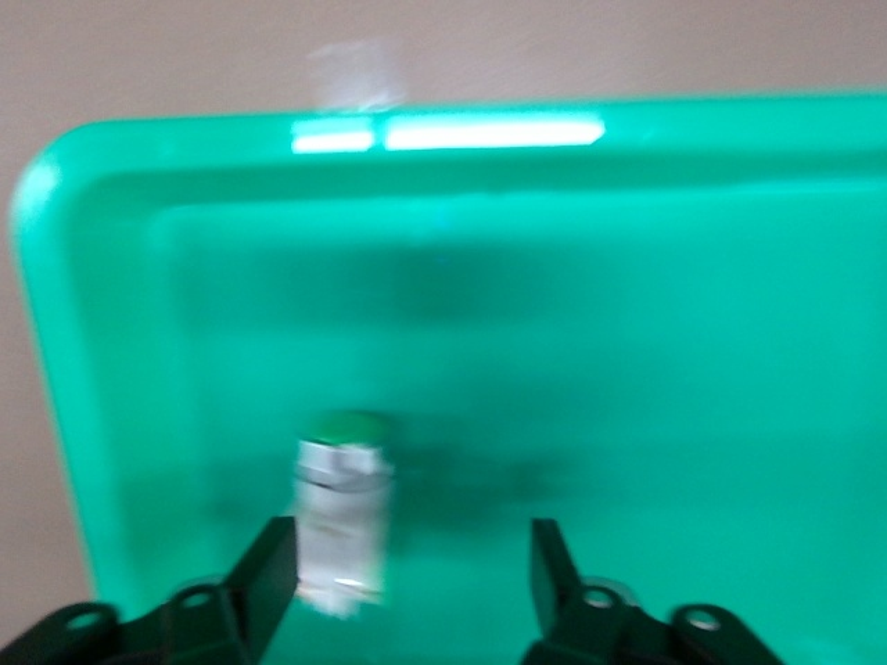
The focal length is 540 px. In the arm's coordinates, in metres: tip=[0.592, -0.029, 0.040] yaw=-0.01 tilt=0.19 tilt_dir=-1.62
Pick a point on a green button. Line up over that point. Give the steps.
Green button: at (343, 520)
Where the gripper would land: (422, 464)
Error right in the picture ≈ -0.027 m
Error up in the picture ≈ -0.009 m
Picture right, in the arm's axes = (cos(yaw), sin(yaw)) = (cos(-0.01), sin(-0.01)) = (1.000, -0.010)
Picture up, in the arm's axes = (-sin(yaw), cos(yaw)) = (0.010, 1.000)
Move = error right × picture right + error up × picture up = -0.027 × (1.000, -0.010) + (-0.009) × (0.010, 1.000) = (-0.027, -0.009) m
Goal = tip + move = (0.592, -0.029) + (-0.027, -0.009) = (0.565, -0.038) m
Length of the move = √((-0.027)² + (-0.009)²) = 0.028 m
Already lined up (within 0.02 m)? 0.028 ≥ 0.02, so no
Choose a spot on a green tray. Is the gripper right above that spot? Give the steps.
Green tray: at (556, 151)
Where the gripper would land: (422, 464)
Error right in the picture ≈ 0.043 m
Error up in the picture ≈ 0.113 m
Picture right, in the arm's axes = (cos(yaw), sin(yaw)) = (cos(-0.01), sin(-0.01)) = (1.000, -0.010)
Picture up, in the arm's axes = (-sin(yaw), cos(yaw)) = (0.010, 1.000)
Move = error right × picture right + error up × picture up = 0.043 × (1.000, -0.010) + 0.113 × (0.010, 1.000) = (0.044, 0.113) m
Goal = tip + move = (0.592, -0.029) + (0.044, 0.113) = (0.636, 0.084) m
Length of the move = √(0.044² + 0.113²) = 0.121 m
Lined up (within 0.02 m)? 0.121 ≥ 0.02, so no
